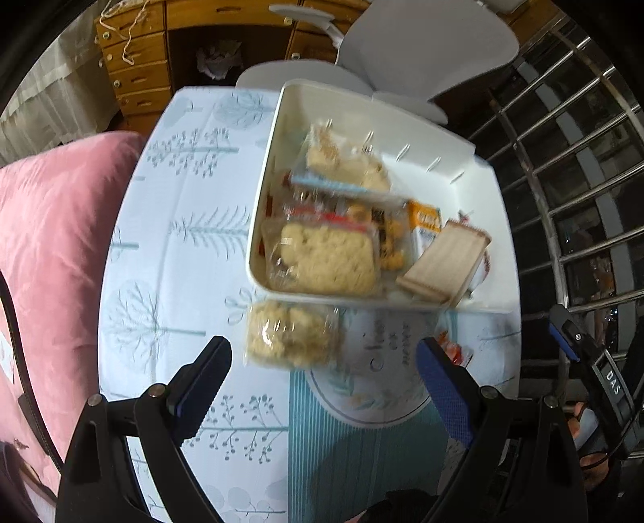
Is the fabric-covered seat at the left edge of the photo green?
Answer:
No, it's pink.
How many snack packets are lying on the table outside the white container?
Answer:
There is one packet outside the container.
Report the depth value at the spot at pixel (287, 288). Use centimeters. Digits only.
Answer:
19.4
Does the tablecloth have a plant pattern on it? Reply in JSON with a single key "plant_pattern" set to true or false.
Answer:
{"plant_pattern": true}
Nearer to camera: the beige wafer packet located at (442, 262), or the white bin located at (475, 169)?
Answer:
beige wafer packet
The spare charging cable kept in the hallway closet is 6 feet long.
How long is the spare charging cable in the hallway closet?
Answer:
The spare charging cable is 6 feet long.
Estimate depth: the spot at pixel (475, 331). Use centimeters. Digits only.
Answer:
32.0
